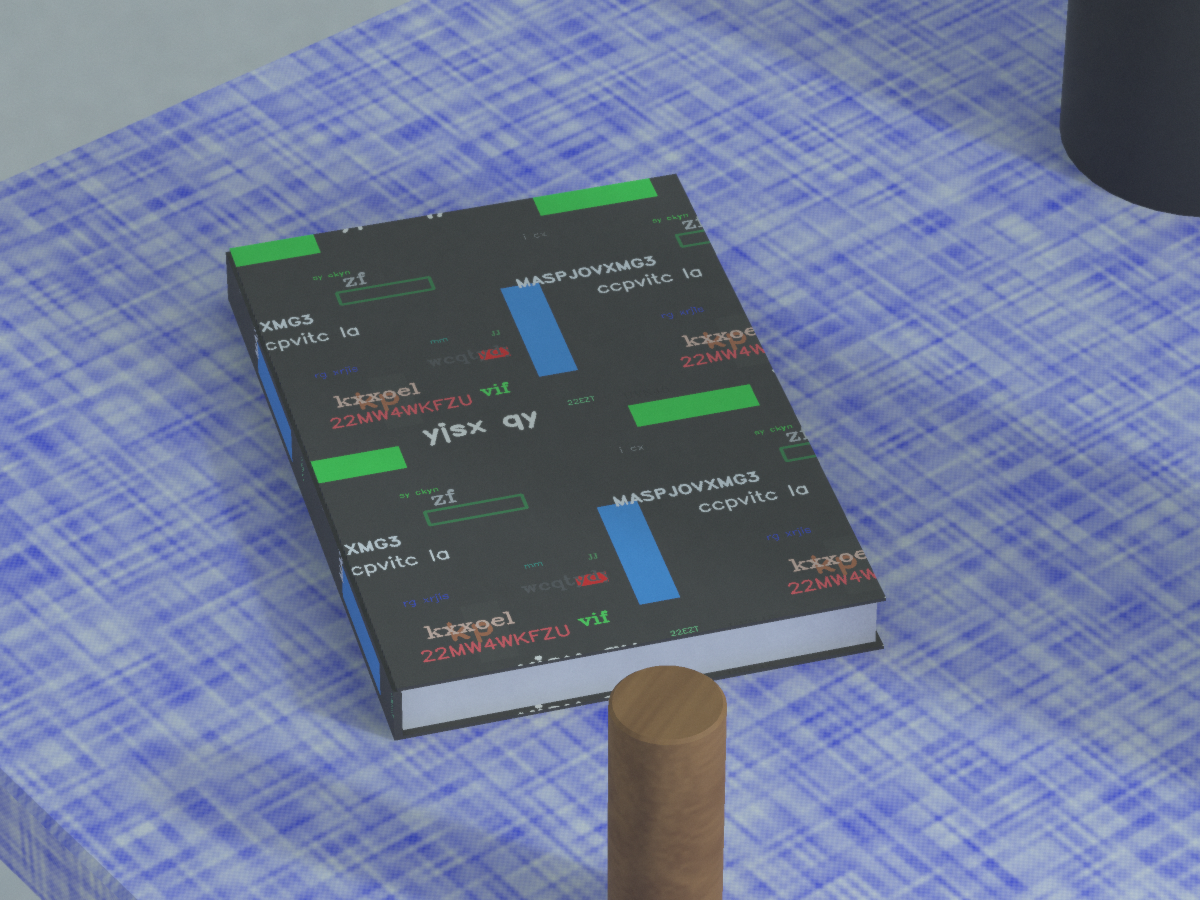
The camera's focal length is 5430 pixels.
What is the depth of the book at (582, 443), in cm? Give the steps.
Real span ≈ 12.1 cm
Edges: (302, 496), (790, 404)
Span in the image = √((790 − 302)² + (496 − 404)²) = 497 px
Distance from the camera = focal length × real span ÷ span in the image = 5430 × 12.1 ÷ 497 = 132.2 cm
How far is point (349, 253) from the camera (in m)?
1.366
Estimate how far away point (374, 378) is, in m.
1.327
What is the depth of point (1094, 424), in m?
1.339
